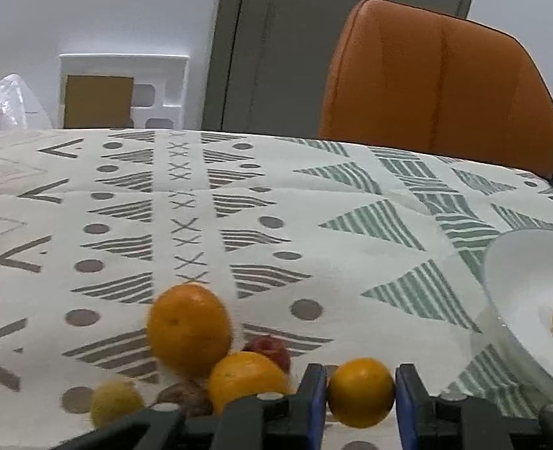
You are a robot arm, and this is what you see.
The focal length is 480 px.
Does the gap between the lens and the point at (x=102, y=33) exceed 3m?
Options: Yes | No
No
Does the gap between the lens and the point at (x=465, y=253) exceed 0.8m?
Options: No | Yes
No
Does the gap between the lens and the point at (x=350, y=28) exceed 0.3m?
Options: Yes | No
Yes
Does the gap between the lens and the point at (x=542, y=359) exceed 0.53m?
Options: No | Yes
No
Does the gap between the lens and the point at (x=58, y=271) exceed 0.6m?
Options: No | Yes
No
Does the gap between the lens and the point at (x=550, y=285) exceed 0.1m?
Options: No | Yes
Yes
